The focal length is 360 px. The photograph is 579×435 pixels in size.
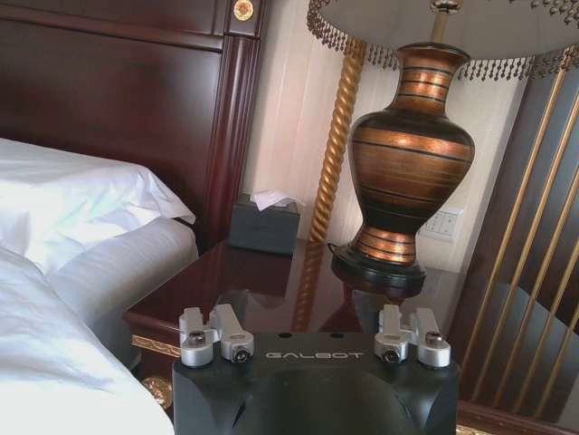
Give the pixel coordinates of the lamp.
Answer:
(412,173)

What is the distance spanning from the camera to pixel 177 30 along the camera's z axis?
2.843ft

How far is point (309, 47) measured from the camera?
0.924m

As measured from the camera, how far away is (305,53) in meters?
0.929

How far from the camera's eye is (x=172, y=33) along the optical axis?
86.7 centimetres
